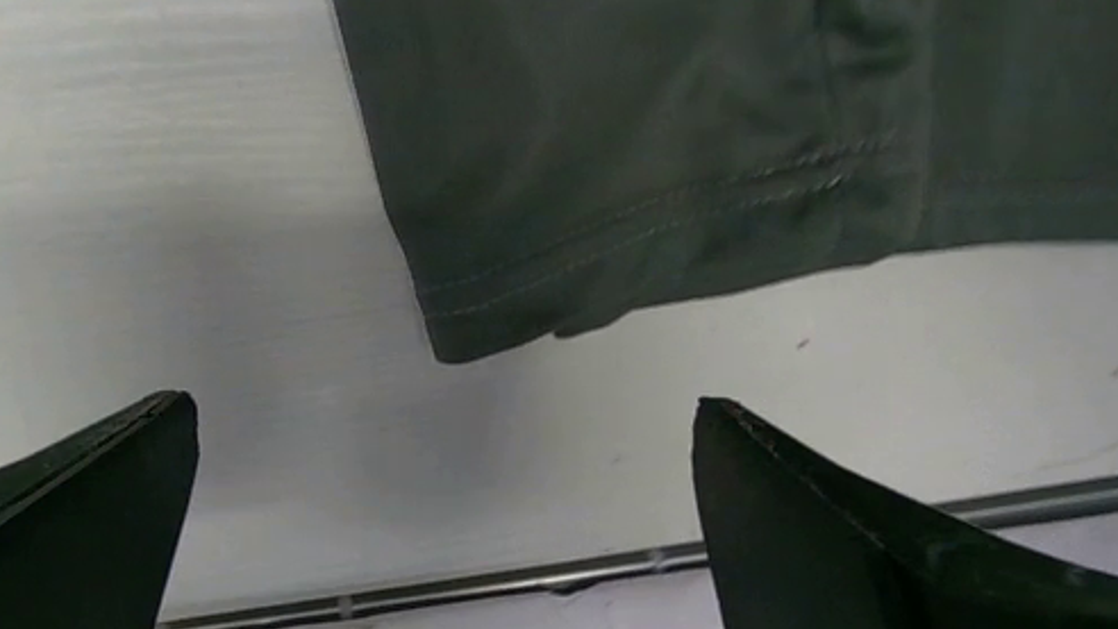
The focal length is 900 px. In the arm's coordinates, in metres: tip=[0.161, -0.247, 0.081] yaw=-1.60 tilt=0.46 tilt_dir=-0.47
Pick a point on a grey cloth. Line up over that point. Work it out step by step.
Grey cloth: at (703, 28)
Going straight down, the gripper lands at: (389, 257)
Offset right in the picture ≈ 0.069 m
Offset up in the picture ≈ 0.051 m
Picture right, in the arm's axes = (cos(yaw), sin(yaw)) = (cos(-1.60), sin(-1.60)) = (-0.029, -1.000)
Picture up, in the arm's axes = (-sin(yaw), cos(yaw)) = (1.000, -0.029)
Move = offset right × picture right + offset up × picture up = 0.069 × (-0.029, -1.000) + 0.051 × (1.000, -0.029) = (0.049, -0.070) m
New position = tip + move = (0.161, -0.247) + (0.049, -0.070) = (0.210, -0.317) m
Distance to move = √(0.049² + (-0.070)²) = 0.085 m
Lined up before moving (within 0.02 m)? 0.085 ≥ 0.02, so no
